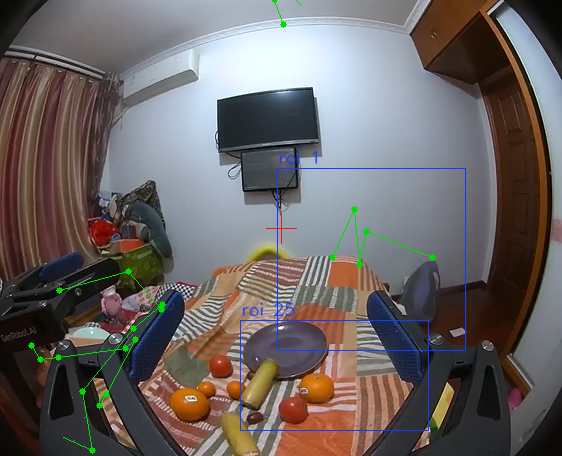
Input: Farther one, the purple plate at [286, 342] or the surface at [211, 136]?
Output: the surface at [211, 136]
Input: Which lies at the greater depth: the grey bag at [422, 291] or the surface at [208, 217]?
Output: the surface at [208, 217]
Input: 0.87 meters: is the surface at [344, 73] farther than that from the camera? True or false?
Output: true
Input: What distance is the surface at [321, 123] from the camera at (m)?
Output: 1.39 meters
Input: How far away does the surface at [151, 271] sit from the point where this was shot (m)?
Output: 1.58 meters
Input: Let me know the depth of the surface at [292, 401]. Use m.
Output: 0.27 meters
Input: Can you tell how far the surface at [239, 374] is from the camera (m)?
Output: 0.38 meters
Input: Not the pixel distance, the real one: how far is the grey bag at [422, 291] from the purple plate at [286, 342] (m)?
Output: 1.26 meters
